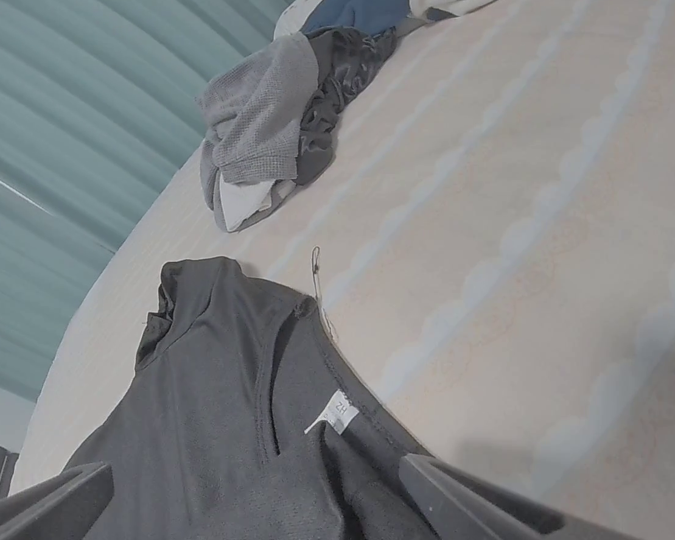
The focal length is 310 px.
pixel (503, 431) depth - 11.2cm.
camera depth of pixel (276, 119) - 30.2cm.
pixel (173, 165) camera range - 139.2cm.
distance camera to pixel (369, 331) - 17.9cm.
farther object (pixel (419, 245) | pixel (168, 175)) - Pixel (168, 175).
